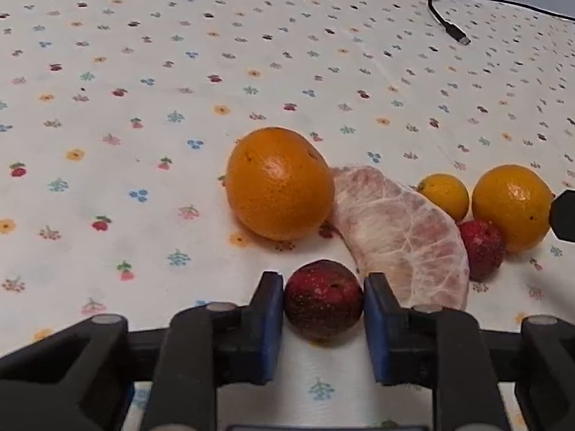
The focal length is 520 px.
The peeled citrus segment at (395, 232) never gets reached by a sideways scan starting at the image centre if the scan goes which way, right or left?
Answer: left
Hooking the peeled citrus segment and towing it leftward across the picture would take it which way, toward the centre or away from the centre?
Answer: toward the centre
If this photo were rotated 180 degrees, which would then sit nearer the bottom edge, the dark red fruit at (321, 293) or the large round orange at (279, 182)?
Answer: the large round orange
